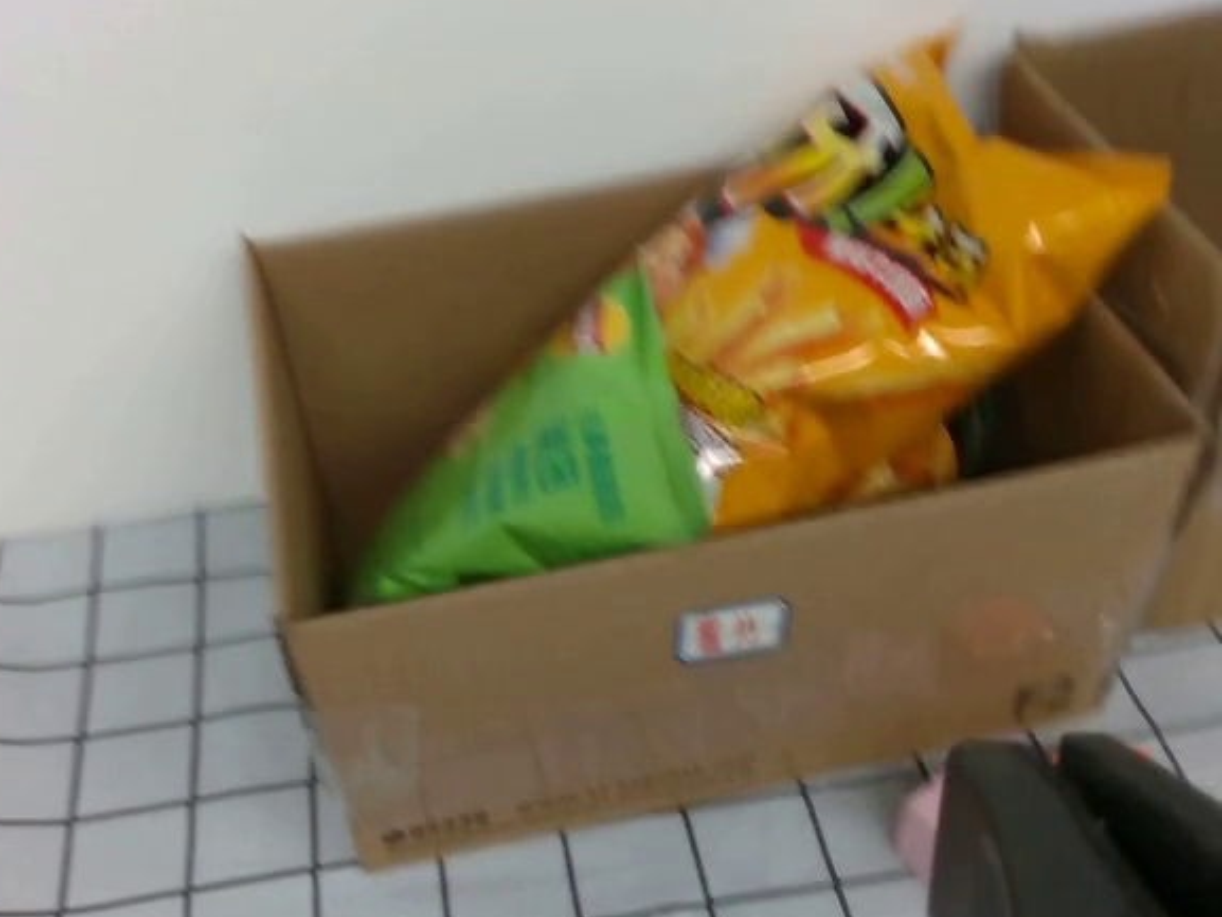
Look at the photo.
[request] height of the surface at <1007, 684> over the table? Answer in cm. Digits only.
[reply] 4.2
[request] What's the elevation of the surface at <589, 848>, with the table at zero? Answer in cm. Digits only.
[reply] 0.0
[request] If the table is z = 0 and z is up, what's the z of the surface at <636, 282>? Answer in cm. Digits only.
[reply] 16.1
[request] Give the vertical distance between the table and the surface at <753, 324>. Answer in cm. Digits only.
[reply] 15.2
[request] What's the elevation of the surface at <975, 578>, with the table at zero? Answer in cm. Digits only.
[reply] 11.4
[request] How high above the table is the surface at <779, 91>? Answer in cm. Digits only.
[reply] 17.9
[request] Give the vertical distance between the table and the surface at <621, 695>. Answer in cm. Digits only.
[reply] 9.1
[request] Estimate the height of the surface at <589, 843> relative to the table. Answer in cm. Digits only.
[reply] 0.0
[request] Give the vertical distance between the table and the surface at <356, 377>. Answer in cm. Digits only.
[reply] 8.1
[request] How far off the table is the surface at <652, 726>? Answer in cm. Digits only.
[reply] 6.7
